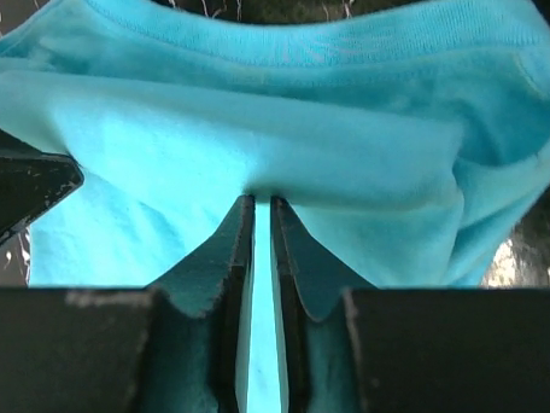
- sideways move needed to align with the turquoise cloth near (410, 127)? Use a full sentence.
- The left/right displacement of the turquoise cloth relative to the tool tip is 4.5 centimetres right.
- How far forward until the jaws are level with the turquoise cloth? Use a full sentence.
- Measured along the approach axis, the fingertips are short of the turquoise cloth by 1.3 centimetres.
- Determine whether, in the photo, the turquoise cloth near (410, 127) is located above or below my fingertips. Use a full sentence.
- In the photo, the turquoise cloth near (410, 127) is above the fingertips.
